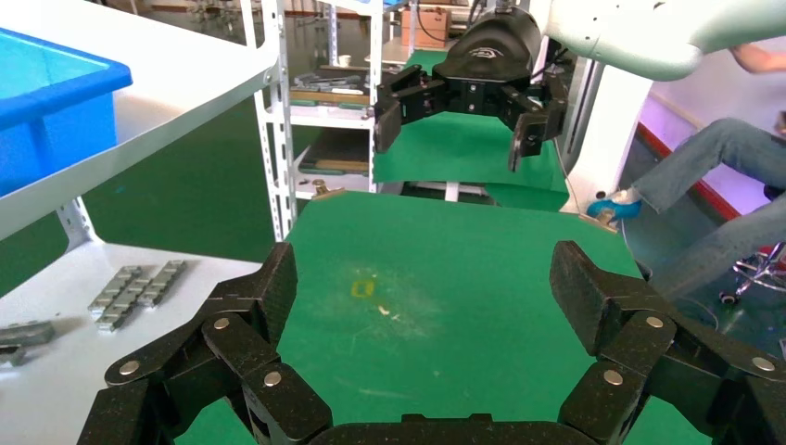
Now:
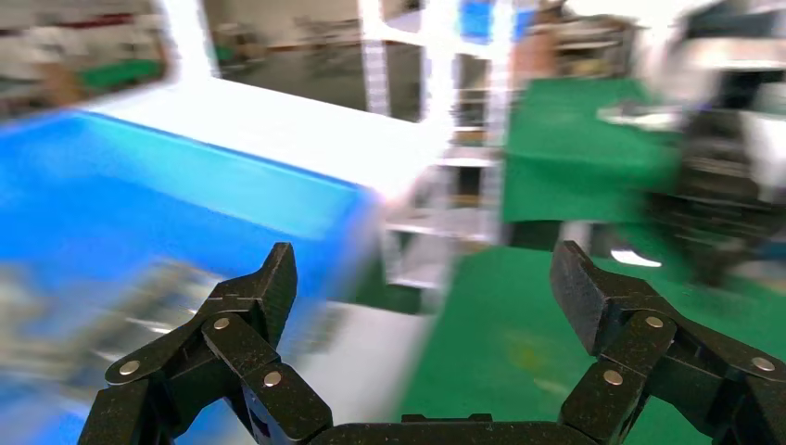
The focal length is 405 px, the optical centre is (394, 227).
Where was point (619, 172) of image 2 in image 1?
[489, 134]
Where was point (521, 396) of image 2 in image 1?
[354, 321]
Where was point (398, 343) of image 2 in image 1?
hidden
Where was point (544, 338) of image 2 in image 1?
[387, 270]
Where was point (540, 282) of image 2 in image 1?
[393, 222]
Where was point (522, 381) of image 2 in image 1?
[357, 308]
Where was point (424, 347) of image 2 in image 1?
hidden
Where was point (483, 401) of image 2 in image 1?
[315, 329]
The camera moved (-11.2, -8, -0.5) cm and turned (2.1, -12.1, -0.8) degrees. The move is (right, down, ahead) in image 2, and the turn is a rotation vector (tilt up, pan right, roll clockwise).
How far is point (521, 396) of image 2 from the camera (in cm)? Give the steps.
Match in image 1: (354, 321)
Lens distortion: small
Without the rotation = (354, 321) rotated by (-2.1, 12.1, 0.8) degrees = (438, 337)
Disparity in x = 438 - 521 = -83 px
Pixels from centre = 438 - 394 = 44 px
Depth = (focal length * move right - pixels from centre * move ahead) / disparity = (405 * (-11.2) - 44 * (-0.5)) / (-83) = (-4536 - (-22)) / (-83) = -4514 / (-83) = 54.4 cm
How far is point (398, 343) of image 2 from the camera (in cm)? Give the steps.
Match in image 1: hidden, so can't triangulate
Estimated depth ≈ 78.6 cm
